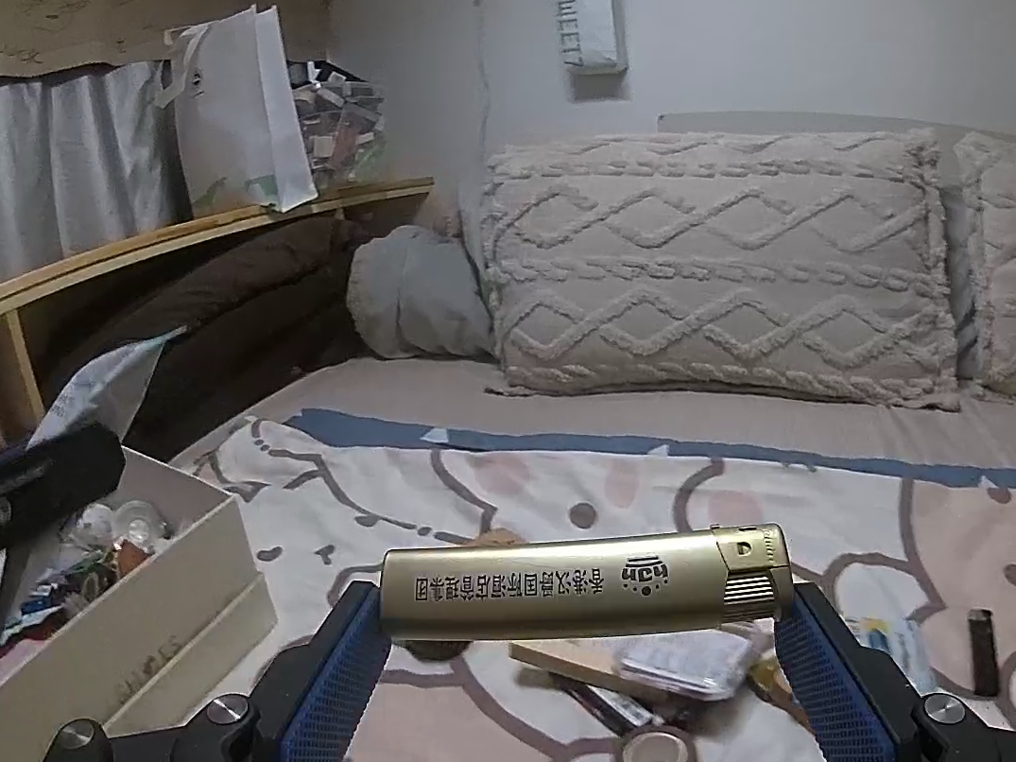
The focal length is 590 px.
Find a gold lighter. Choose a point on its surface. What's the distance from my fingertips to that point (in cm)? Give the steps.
Where the fingertips would meet: at (590, 596), depth ≈ 12.9 cm
Gold lighter: at (586, 584), depth ≈ 10.6 cm
Forward = object depth − fingertip depth = 10.6 − 12.9 = -2.3 cm
Right of the fingertips ≈ -0.1 cm
Down from the fingertips ≈ -0.9 cm
Total distance = √(forward² + right² + down²) = √((-2.3)² + (-0.1)² + (-0.9)²) = 2.5 cm
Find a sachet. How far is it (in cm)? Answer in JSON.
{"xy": [102, 389], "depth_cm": 10.8}
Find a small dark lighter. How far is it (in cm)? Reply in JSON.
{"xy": [982, 650], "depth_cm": 29.5}
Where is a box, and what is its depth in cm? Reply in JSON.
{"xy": [183, 606], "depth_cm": 30.5}
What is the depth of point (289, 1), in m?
1.015
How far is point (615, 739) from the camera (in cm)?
28.6
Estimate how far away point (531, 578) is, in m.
0.108
